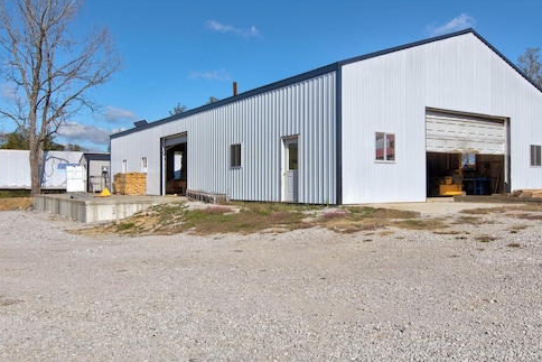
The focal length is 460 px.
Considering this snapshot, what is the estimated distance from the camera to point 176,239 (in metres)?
11.5

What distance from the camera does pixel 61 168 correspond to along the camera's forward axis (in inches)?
1519

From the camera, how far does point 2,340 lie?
4127 millimetres

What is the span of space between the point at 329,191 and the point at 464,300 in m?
10.6

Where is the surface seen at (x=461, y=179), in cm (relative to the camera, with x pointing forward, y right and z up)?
(2104, 884, 5)

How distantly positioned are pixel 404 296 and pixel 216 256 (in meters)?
4.29

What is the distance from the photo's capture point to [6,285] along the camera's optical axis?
21.6 ft

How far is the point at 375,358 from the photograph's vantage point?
136 inches

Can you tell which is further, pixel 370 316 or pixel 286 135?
pixel 286 135

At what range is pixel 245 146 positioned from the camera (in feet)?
64.7

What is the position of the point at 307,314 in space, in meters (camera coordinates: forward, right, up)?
(4.65, 0.37, -1.35)

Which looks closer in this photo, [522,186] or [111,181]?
[522,186]

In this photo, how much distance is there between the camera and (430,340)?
12.3 ft

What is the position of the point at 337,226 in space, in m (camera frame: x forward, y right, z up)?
(10.96, 1.59, -1.09)

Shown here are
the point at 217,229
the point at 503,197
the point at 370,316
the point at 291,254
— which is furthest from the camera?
the point at 503,197

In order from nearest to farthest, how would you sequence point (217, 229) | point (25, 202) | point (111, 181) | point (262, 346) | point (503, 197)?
point (262, 346) → point (217, 229) → point (503, 197) → point (25, 202) → point (111, 181)

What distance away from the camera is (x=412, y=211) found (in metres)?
13.0

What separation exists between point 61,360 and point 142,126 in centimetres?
2842

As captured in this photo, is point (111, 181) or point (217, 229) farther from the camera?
point (111, 181)

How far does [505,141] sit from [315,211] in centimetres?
1116

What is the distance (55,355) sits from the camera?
3.73m

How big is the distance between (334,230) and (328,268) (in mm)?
3737

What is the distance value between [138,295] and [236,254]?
3080 millimetres
